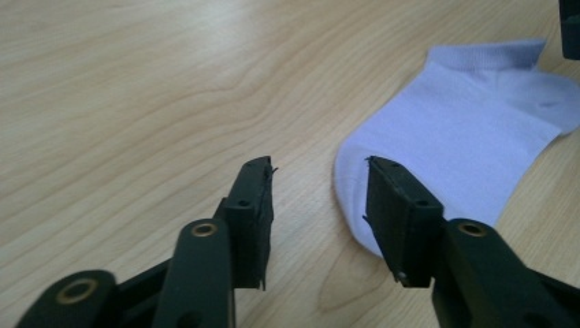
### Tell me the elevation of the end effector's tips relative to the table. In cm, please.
3.2 centimeters

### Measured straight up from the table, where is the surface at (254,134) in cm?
0.0 centimeters

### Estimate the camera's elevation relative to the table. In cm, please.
13.4 centimeters

